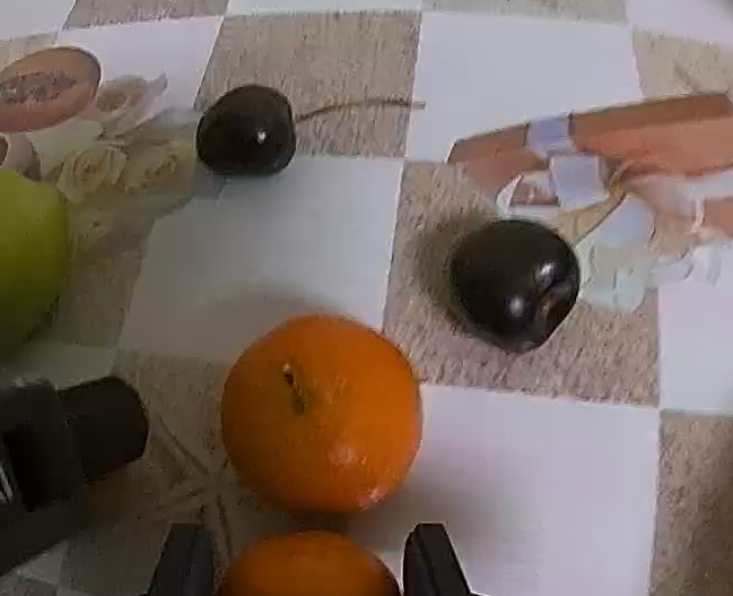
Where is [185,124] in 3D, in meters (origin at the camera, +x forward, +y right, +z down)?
(0.199, -0.053, -0.053)

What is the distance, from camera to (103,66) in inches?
8.54

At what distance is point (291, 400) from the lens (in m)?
0.122

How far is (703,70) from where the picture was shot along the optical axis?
188 mm

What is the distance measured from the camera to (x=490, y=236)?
147mm

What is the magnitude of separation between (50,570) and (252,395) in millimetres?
73

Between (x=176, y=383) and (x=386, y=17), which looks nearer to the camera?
(x=176, y=383)

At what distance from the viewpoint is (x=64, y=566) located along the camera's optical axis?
0.472 feet

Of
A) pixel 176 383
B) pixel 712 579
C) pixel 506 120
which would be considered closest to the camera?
pixel 712 579

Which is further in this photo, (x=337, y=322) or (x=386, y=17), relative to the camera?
(x=386, y=17)

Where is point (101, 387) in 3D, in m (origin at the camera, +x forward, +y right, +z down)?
(0.137, -0.056, 0.018)

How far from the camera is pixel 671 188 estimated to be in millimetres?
171

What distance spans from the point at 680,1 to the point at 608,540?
0.174 meters

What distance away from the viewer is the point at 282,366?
0.126 metres

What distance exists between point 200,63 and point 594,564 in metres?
0.183

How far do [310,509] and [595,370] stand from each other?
0.072m

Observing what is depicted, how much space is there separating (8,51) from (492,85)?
18.0 centimetres

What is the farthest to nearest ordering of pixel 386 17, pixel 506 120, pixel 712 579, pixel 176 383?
pixel 386 17 > pixel 506 120 > pixel 176 383 > pixel 712 579

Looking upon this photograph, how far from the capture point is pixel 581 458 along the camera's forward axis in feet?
0.471

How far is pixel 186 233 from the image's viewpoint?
0.181m

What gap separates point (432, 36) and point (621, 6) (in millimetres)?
65

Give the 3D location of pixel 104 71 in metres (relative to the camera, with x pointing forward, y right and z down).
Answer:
(0.216, -0.087, -0.079)
